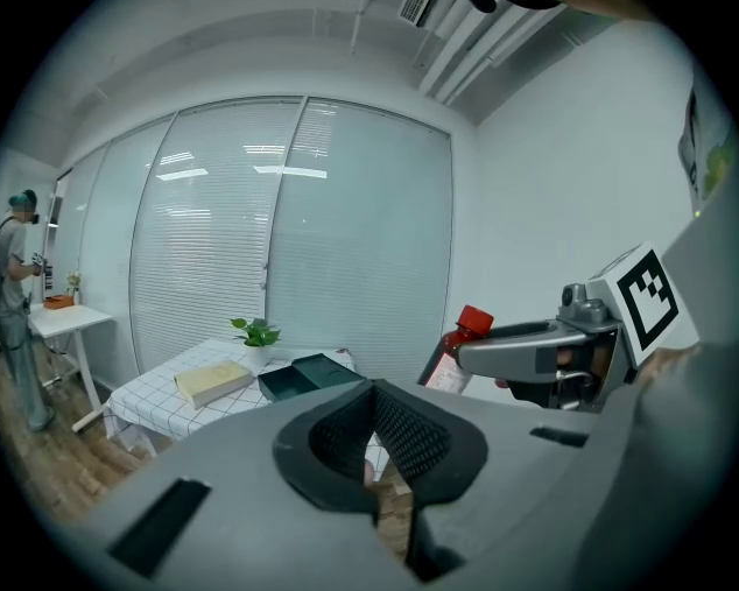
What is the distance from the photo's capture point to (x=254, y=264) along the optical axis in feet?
2.755

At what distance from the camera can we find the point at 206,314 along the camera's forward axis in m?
0.797

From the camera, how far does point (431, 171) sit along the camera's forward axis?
3.337 ft

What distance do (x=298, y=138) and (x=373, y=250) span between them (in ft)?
2.795

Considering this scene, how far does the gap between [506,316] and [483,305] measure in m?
0.154

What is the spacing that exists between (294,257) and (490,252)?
1.064 metres

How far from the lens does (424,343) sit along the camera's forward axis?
110.3 cm

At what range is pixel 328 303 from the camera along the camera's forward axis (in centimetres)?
94.7

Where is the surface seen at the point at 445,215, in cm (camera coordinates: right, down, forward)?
(50.9, -53.8, 106.2)

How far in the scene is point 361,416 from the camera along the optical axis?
0.284 feet

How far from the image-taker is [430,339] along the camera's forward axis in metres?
1.110

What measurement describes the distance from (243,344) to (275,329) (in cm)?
20.1

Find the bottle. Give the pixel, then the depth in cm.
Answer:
(447,372), 14.7 cm

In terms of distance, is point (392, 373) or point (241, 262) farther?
point (392, 373)

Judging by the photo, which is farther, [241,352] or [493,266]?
[493,266]

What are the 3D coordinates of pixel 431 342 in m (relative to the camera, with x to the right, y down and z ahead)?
(0.415, 0.311, 1.114)

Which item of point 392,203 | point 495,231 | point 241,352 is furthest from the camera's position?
point 392,203

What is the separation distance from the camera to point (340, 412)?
0.231ft
